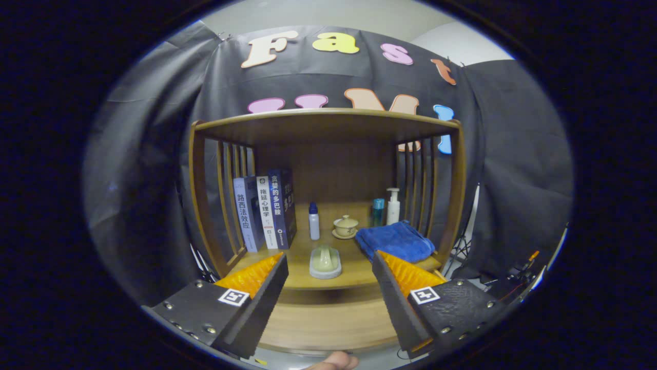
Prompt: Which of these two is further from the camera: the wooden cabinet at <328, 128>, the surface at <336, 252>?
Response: It would be the surface at <336, 252>.

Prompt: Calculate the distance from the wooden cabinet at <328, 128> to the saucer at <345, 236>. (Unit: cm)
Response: Close to 38cm.

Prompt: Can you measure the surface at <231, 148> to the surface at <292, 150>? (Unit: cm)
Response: Around 24cm.

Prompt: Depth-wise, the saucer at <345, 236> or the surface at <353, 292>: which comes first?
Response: The surface at <353, 292> is nearer the lens.

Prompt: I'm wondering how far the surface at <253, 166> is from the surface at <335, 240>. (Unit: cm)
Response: Roughly 40cm in a straight line.

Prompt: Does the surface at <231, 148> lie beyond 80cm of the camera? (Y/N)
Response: N

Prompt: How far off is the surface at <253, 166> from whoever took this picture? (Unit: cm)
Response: Depth: 53cm.

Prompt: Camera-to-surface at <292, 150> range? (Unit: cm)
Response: The depth is 58cm.

